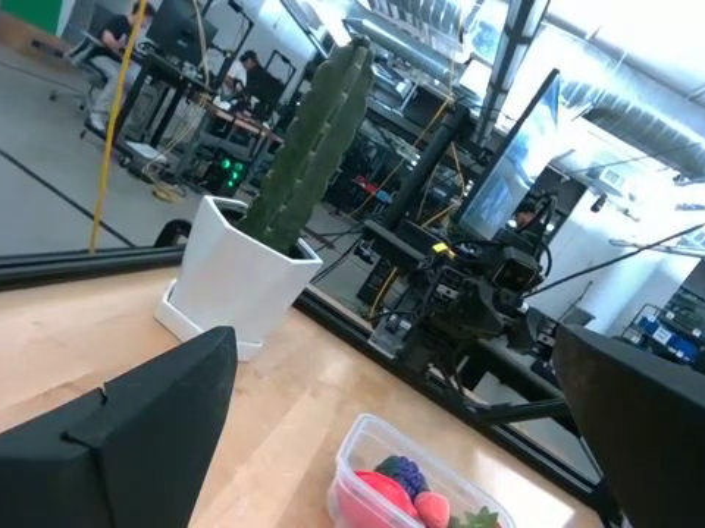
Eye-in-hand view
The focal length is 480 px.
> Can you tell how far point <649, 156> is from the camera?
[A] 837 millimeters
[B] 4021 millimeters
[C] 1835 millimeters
B
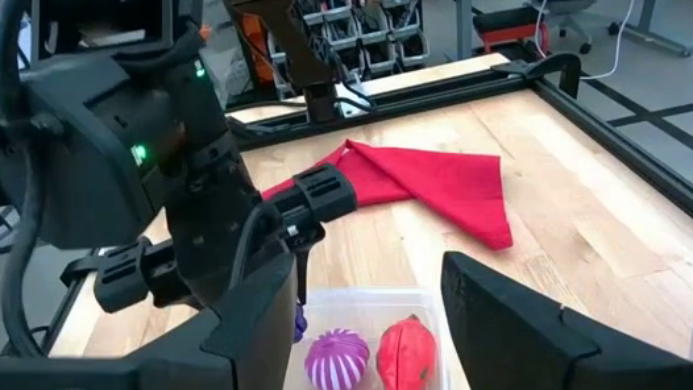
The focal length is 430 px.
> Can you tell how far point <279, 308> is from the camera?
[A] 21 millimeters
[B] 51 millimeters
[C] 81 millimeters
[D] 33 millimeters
C
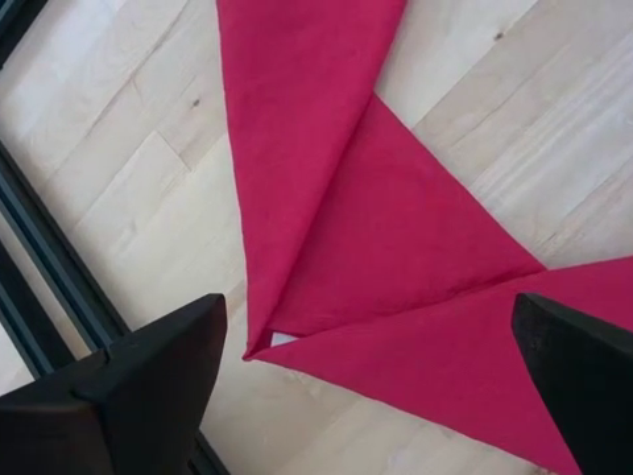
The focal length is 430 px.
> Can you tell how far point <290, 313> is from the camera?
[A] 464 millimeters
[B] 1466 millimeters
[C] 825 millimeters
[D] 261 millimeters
D
